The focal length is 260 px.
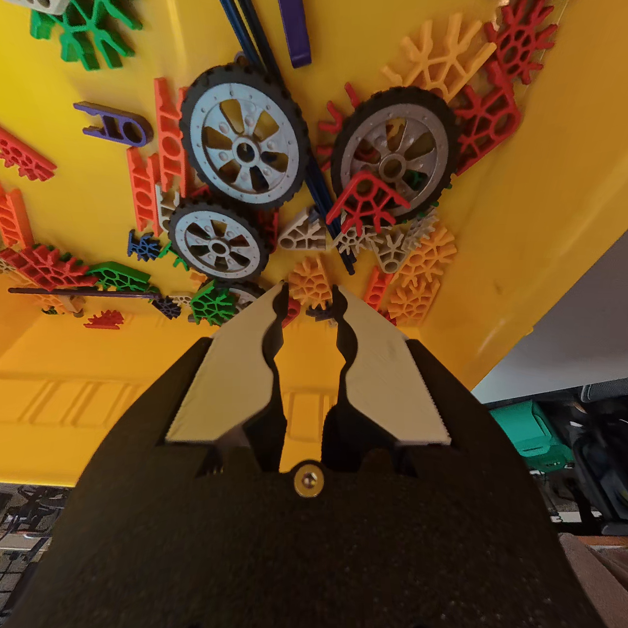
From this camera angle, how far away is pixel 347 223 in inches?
4.16

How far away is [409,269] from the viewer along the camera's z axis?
14.0 cm

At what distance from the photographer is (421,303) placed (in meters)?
0.155

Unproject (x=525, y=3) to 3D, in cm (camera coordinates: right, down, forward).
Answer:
(5.8, -8.6, 7.3)

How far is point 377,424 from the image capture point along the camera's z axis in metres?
0.067

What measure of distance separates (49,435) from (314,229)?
0.174 meters

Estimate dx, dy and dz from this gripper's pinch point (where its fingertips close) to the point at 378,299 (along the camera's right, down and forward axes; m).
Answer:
(0.038, 0.006, 0.002)

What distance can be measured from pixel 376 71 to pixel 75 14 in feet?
0.300

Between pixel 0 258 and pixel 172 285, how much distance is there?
91mm

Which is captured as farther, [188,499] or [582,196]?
[582,196]

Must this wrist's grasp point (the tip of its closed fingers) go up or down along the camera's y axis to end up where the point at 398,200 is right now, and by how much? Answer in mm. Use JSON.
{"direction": "up", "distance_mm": 29}

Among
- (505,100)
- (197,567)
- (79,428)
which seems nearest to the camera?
(197,567)

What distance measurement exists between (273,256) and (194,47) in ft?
0.266

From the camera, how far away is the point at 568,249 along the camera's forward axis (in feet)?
0.258

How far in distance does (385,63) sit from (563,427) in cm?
208.9

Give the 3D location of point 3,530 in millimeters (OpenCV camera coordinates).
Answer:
(-4107, 2864, 3488)

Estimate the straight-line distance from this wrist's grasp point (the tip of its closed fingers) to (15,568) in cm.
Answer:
541.5

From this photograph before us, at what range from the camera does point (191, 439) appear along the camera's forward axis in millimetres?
63

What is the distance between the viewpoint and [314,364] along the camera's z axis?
0.168 metres

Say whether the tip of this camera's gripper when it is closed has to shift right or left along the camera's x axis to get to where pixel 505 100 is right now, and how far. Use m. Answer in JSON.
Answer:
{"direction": "right", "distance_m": 0.064}

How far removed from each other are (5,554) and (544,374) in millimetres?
5562

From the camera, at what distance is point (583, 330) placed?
0.582 ft

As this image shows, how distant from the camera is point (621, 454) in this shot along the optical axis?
99.2cm

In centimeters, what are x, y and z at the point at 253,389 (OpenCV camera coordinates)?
(-1.7, 2.2, 7.6)

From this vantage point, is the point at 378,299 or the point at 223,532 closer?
the point at 223,532

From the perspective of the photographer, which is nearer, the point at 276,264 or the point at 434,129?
the point at 434,129

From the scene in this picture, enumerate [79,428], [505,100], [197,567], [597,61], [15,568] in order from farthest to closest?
[15,568], [79,428], [505,100], [597,61], [197,567]
